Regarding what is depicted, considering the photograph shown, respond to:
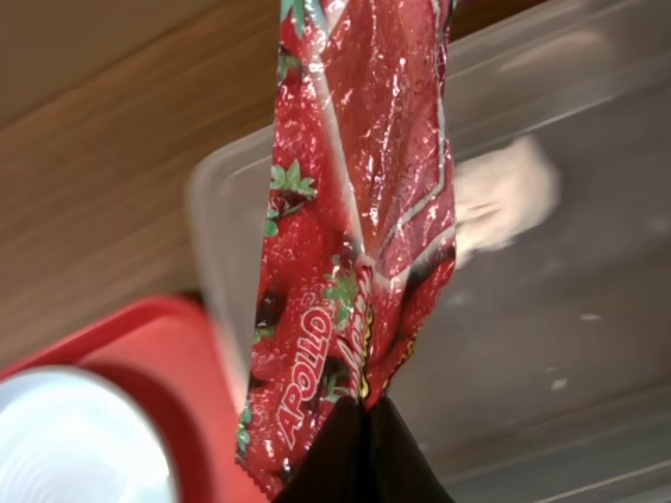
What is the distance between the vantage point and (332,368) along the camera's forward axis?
9.2 centimetres

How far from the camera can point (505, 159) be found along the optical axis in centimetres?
23.4

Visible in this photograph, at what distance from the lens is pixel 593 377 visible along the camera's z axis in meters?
0.24

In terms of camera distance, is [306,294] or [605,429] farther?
[605,429]

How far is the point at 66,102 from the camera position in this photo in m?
0.37

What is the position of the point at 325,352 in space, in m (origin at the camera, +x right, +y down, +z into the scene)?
(-0.002, 0.021, 0.093)

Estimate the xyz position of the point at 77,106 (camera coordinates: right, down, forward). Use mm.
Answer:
(-200, -113, 363)

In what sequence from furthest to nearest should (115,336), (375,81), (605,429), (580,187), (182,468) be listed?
1. (115,336)
2. (182,468)
3. (580,187)
4. (605,429)
5. (375,81)

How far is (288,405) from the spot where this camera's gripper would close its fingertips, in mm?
16

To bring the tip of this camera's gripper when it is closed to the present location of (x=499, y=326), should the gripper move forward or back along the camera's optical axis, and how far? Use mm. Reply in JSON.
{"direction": "forward", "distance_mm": 161}

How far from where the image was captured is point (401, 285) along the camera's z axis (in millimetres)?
92

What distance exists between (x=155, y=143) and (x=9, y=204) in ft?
0.42

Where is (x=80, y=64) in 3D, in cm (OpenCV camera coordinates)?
(-19.9, -14.6, 36.4)

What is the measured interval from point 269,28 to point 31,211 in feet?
0.74

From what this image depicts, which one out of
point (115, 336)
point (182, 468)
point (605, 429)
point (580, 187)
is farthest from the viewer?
point (115, 336)

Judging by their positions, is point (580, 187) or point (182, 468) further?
point (182, 468)

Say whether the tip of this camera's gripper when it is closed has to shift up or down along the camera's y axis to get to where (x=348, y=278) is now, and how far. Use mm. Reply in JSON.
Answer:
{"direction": "up", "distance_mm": 29}

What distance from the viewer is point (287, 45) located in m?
0.10

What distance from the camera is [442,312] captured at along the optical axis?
0.870ft

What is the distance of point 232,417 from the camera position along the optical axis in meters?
0.29

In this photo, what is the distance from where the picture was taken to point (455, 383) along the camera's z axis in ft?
0.84

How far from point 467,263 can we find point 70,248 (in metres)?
0.28

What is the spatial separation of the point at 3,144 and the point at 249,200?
28.4 cm

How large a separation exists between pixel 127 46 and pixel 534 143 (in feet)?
1.02

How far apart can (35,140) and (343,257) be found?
1.223 ft

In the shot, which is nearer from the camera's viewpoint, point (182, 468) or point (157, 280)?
point (182, 468)

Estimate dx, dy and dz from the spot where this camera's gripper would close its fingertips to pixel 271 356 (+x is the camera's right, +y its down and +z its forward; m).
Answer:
(-0.019, -0.012, 0.004)
